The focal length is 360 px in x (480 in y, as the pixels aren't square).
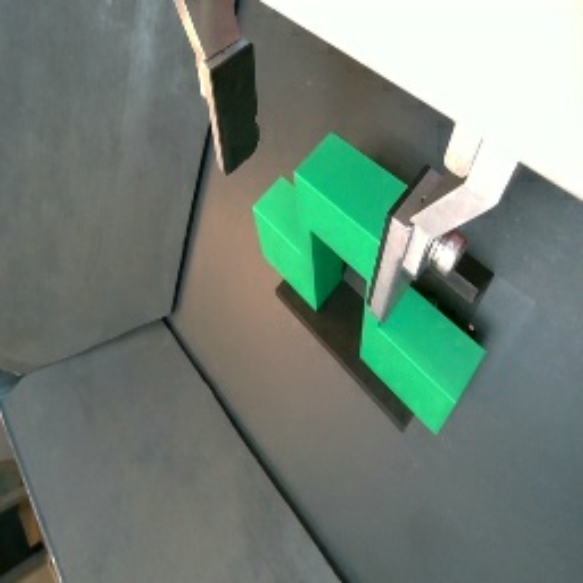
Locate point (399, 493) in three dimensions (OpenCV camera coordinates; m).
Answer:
(0.089, 0.117, 0.273)

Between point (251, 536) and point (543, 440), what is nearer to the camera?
point (543, 440)

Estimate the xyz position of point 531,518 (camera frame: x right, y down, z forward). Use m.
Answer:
(0.153, 0.106, 0.219)

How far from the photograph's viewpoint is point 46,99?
0.334 meters

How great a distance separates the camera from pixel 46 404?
1.408 ft

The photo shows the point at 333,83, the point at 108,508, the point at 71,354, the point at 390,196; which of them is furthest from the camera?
the point at 71,354

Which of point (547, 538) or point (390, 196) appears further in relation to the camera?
point (547, 538)

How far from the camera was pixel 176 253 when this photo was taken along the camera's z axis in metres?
0.397

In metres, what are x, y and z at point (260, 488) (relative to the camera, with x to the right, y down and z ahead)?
(-0.024, 0.147, 0.350)

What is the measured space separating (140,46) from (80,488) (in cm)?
34.5

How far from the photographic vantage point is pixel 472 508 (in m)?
0.240

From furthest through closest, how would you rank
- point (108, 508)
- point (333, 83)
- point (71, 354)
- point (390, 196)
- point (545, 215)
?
point (71, 354)
point (108, 508)
point (333, 83)
point (545, 215)
point (390, 196)

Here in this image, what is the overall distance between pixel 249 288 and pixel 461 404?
19.9cm

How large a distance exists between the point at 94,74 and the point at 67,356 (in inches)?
10.49

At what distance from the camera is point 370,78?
0.821 ft

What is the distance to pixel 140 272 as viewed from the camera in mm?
405

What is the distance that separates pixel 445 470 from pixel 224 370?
229mm

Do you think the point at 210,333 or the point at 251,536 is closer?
the point at 251,536

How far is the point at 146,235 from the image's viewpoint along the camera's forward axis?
38.9 cm

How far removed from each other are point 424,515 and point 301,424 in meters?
0.115

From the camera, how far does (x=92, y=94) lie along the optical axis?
0.333 m

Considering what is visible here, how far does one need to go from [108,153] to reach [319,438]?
0.961 feet

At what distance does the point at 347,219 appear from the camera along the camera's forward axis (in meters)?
0.171
